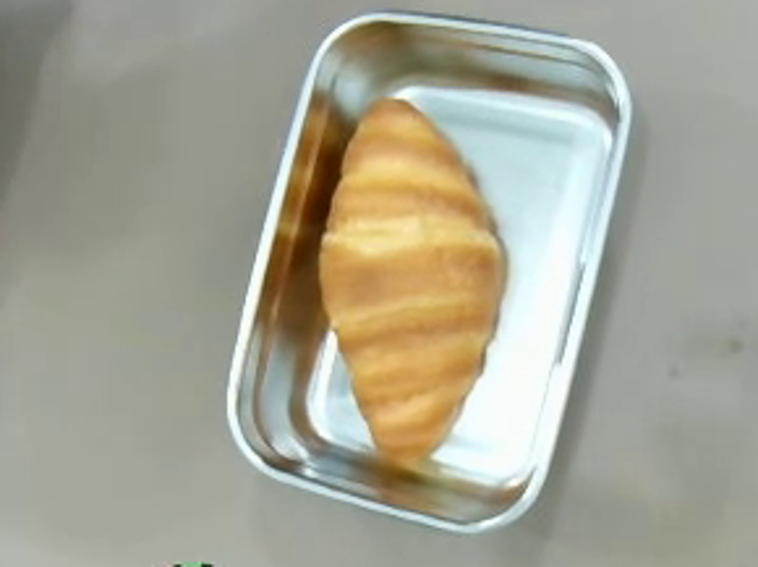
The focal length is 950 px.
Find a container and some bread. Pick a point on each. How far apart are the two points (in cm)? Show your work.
Container: pixel (534, 103), depth ≈ 38.8 cm
Bread: pixel (414, 254), depth ≈ 35.0 cm
Offset in the image plane ≈ 8.3 cm
Depth offset = 38.8 − 35.0 = 3.8 cm
Distance = √(offset in the image plane² + depth offset²) = √(8.3² + 3.8²) = 9.1 cm
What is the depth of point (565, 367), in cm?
34.5
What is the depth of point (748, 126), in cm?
37.1
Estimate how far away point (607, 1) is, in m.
0.386
